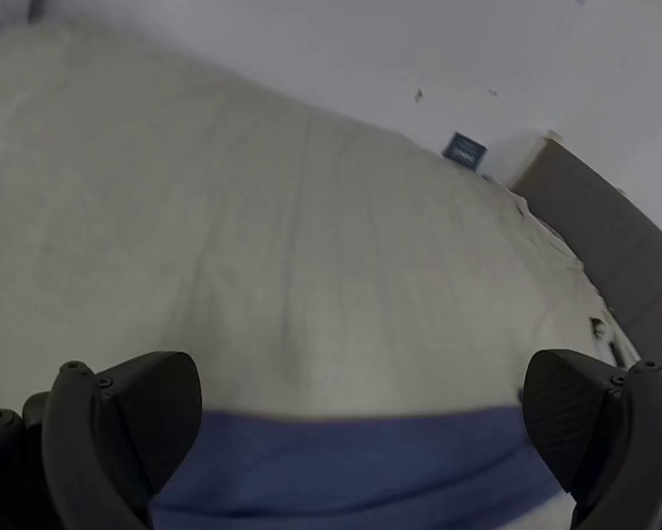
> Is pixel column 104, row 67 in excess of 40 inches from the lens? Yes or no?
No
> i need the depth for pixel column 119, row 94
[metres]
0.513 metres
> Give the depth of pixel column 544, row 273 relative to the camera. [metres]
0.748 metres
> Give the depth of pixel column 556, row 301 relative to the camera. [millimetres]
668 millimetres
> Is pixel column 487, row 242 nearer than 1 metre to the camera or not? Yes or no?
Yes
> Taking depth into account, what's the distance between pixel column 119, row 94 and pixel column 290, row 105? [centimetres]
50.0 centimetres
